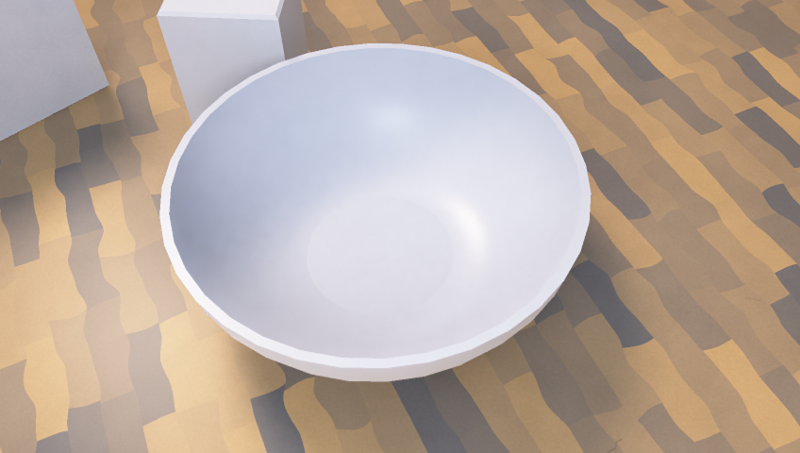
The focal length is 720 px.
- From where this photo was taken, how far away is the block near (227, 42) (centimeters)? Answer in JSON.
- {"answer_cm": 28.9}
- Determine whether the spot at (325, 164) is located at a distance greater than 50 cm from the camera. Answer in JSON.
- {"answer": false}
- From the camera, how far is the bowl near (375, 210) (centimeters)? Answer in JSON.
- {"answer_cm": 29.2}
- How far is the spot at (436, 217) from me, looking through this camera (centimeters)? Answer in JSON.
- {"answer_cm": 29.0}
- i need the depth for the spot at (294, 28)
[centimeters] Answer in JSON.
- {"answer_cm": 30.8}
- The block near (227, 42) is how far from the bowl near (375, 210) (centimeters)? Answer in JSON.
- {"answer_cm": 9.0}
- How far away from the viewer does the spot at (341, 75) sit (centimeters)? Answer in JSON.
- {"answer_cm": 29.4}
